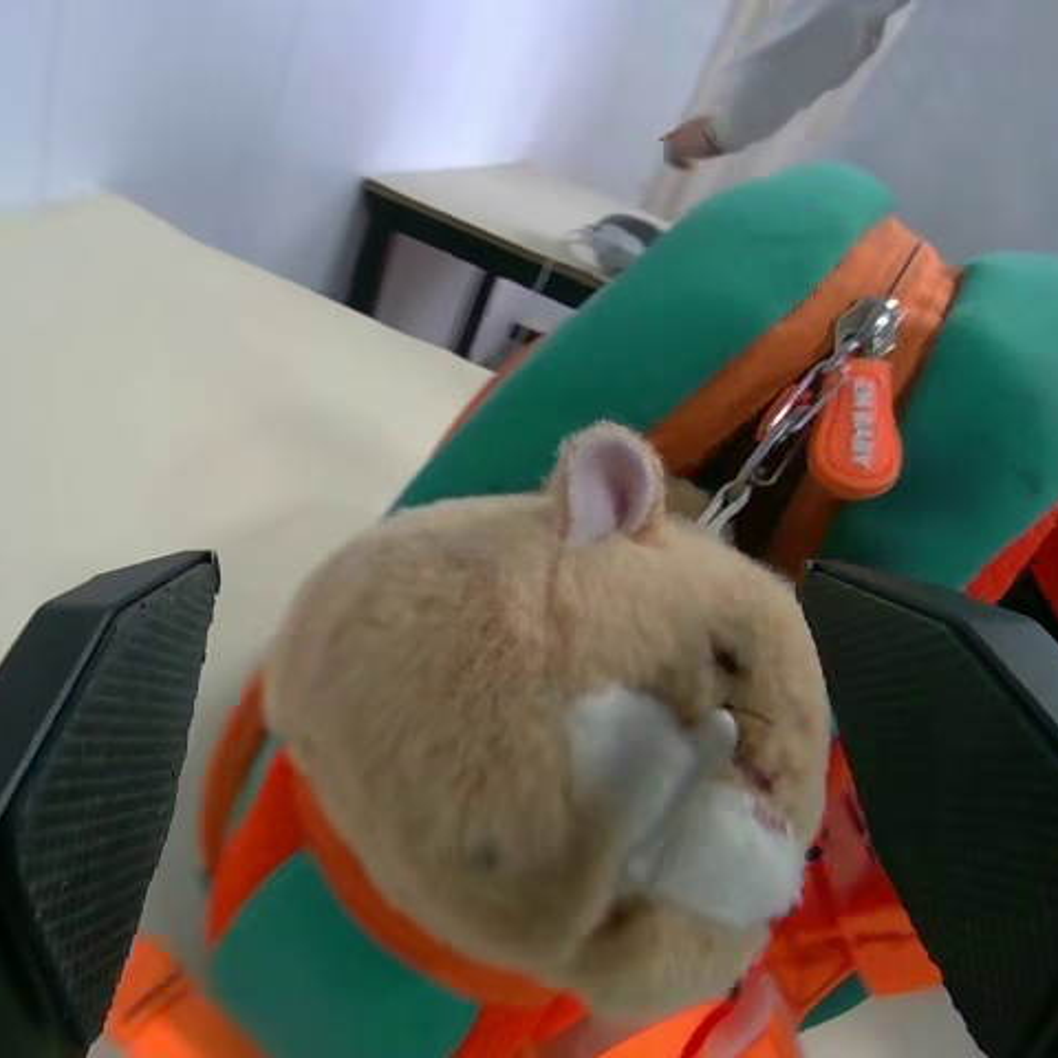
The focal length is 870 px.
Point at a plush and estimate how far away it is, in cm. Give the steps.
Pixel: (547, 704)
Opposite edges: (396, 907), (745, 557)
Apparent size = √((745 − 396)² + (907 − 557)²) = 494 px
True size ≈ 6.6 cm
Depth = focal length × true size ÷ apparent size = 870 × 6.6 ÷ 494 = 11.6 cm
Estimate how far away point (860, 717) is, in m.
0.091
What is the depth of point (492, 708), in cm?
10.8
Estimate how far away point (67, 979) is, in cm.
6.5
